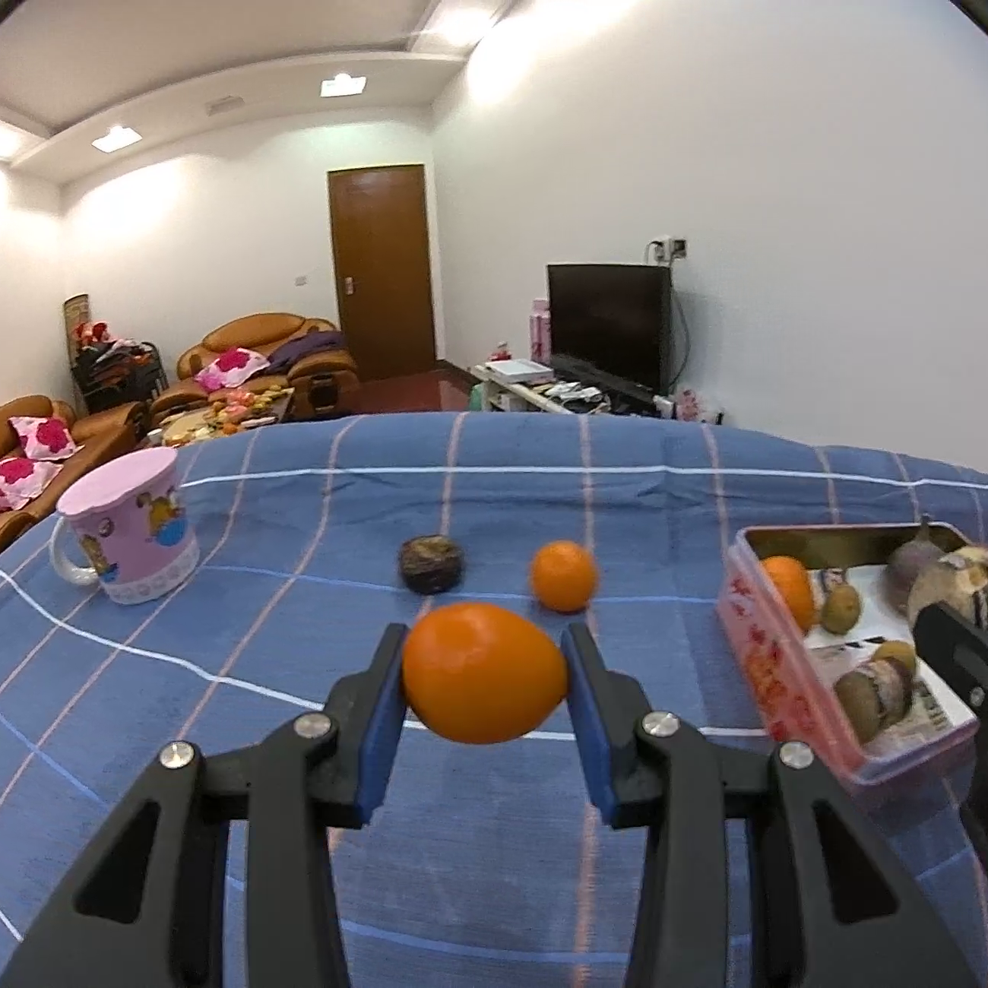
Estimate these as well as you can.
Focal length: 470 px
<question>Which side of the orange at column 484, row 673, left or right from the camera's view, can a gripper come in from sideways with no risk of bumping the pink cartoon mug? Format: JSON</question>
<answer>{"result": "right"}</answer>
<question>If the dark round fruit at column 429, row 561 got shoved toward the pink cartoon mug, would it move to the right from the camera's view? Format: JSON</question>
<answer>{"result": "no"}</answer>
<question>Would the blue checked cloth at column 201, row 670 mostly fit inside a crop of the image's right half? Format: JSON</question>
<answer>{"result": "no"}</answer>
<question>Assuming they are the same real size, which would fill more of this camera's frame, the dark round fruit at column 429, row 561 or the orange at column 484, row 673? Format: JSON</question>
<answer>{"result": "the orange"}</answer>
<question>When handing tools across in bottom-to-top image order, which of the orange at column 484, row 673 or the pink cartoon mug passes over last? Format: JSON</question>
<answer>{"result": "the pink cartoon mug"}</answer>
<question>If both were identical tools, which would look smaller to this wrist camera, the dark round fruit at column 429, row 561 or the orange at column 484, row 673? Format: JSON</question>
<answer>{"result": "the dark round fruit"}</answer>
